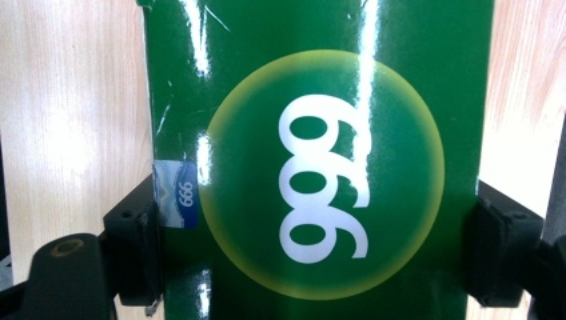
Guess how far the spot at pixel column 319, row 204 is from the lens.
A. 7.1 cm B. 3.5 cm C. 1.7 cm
A

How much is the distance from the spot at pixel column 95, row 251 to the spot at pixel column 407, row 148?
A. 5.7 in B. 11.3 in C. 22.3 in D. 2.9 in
D

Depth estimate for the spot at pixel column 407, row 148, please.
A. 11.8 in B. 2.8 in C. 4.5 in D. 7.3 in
B

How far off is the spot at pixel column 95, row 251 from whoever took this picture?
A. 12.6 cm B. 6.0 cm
B

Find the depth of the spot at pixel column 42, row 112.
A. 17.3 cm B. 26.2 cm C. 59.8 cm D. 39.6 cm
B

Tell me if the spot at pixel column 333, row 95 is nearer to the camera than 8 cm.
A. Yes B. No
A

